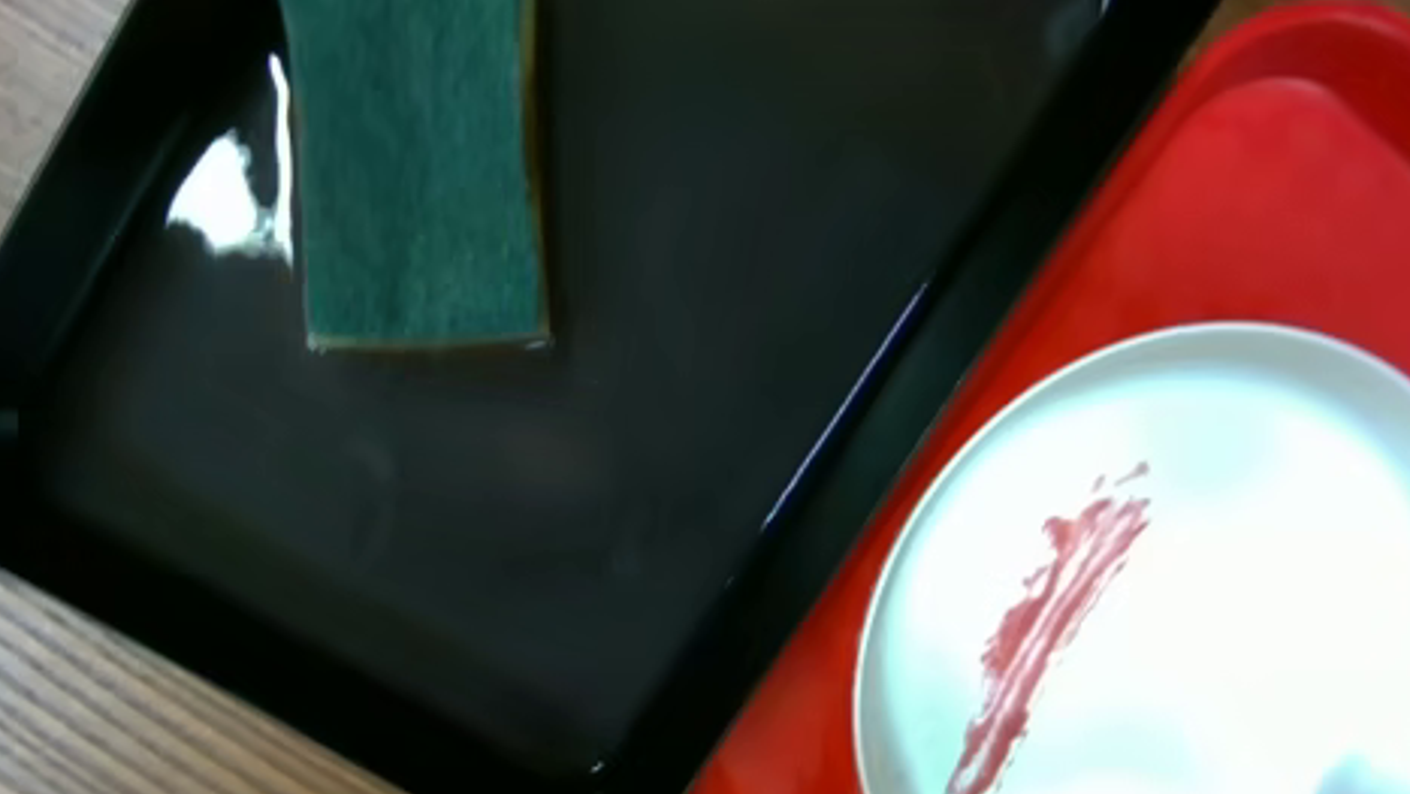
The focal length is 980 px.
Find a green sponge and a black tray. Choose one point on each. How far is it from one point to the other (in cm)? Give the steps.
Green sponge: at (406, 58), depth ~ 20.6 cm
Black tray: at (487, 553), depth ~ 25.3 cm
Gap across the image ~ 10.6 cm
Depth gap = 25.3 - 20.6 = 4.7 cm
Distance = sqrt(gap across the image**2 + depth gap**2) = sqrt(10.6**2 + 4.7**2) = 11.6 cm
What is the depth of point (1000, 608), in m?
0.268
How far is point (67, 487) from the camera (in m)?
0.240
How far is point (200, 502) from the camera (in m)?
0.244
